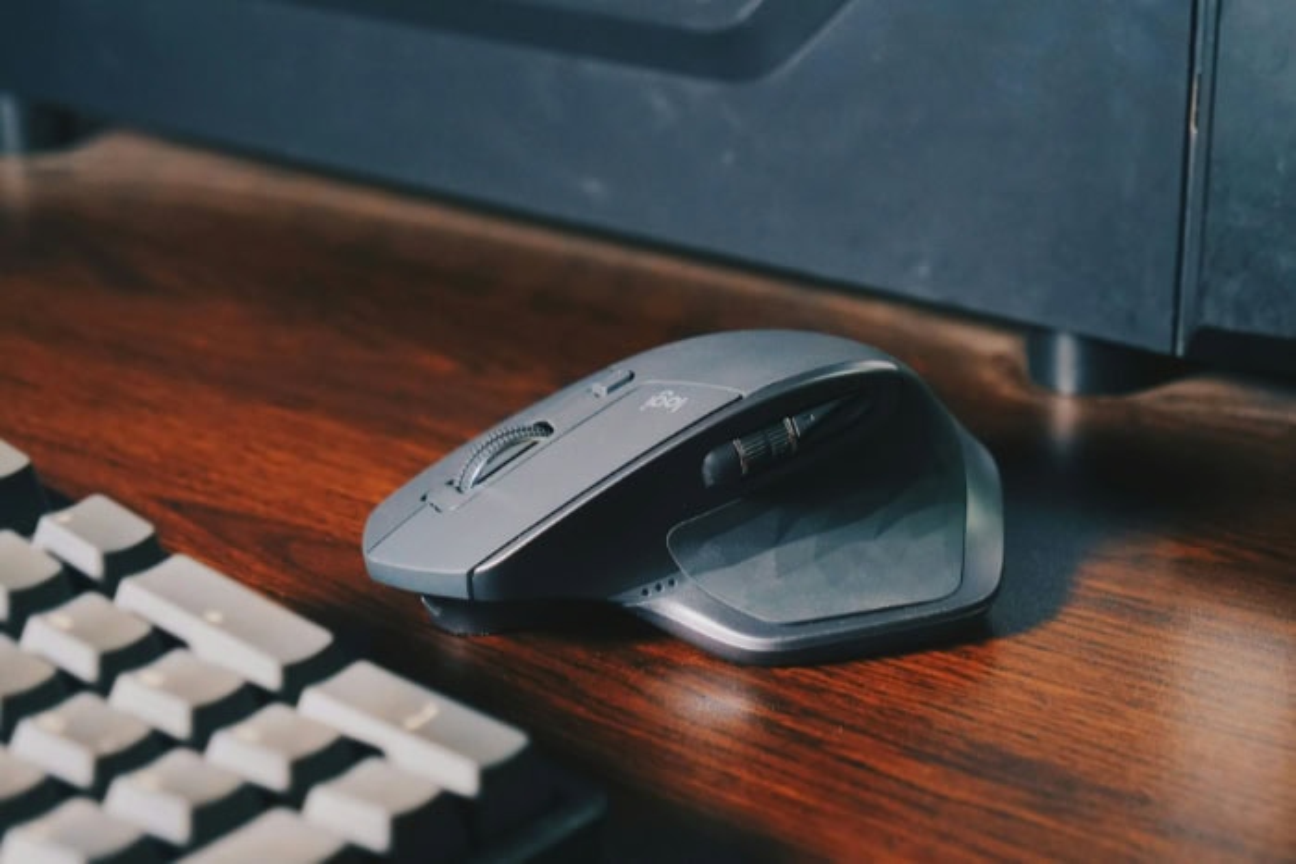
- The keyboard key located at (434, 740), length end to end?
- 1.5 inches
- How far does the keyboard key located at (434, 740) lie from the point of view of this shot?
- 15.9 inches
